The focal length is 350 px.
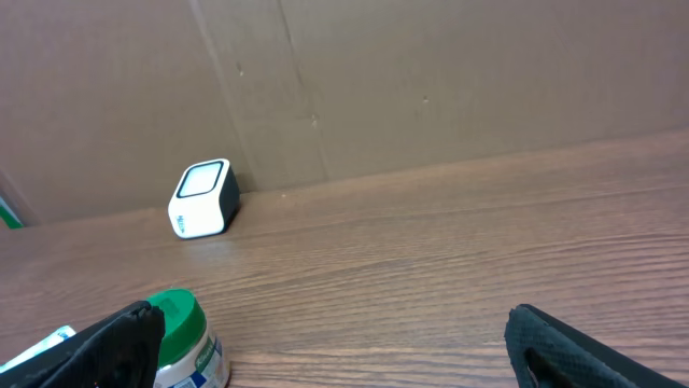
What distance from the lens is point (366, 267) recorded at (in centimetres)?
40.5

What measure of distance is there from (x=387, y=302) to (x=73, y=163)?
2.522 feet

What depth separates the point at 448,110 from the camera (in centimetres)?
56.8

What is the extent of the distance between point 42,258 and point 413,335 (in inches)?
28.01

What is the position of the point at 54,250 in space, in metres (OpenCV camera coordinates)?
(-0.555, 0.112, 0.667)

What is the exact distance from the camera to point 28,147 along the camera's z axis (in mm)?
756

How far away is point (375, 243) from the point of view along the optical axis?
446 mm

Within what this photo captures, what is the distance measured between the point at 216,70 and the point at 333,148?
24.1cm

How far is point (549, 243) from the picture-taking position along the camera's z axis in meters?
0.372

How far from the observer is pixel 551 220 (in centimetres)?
40.4

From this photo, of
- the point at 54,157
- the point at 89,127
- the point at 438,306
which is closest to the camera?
the point at 438,306

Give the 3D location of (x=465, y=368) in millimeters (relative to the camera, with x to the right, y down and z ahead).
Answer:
(96, 136, 269)

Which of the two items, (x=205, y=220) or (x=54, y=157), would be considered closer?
(x=205, y=220)

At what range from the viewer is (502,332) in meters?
0.290

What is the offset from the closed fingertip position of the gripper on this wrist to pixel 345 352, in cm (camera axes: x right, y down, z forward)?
(0.3, 10.7, 21.3)

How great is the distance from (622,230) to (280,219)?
44.4cm

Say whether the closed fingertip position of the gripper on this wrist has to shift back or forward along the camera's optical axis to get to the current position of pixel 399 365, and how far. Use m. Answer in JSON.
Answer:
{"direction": "forward", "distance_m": 0.189}

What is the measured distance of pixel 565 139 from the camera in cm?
55.9

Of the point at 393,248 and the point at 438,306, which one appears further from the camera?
the point at 393,248

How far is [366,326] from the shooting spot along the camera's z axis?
1.077 feet

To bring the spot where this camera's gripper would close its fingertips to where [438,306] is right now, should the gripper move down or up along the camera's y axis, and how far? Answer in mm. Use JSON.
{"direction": "down", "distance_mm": 73}

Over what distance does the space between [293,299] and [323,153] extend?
0.317m

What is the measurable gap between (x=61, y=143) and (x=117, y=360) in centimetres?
87.0

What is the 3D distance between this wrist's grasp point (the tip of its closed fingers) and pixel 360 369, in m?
0.225

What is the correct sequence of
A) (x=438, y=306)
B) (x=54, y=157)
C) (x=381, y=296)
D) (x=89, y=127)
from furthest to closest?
(x=54, y=157) → (x=89, y=127) → (x=381, y=296) → (x=438, y=306)

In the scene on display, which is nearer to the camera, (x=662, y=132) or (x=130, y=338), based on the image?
(x=130, y=338)

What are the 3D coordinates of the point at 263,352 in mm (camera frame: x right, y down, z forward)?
(-74, 151, 328)
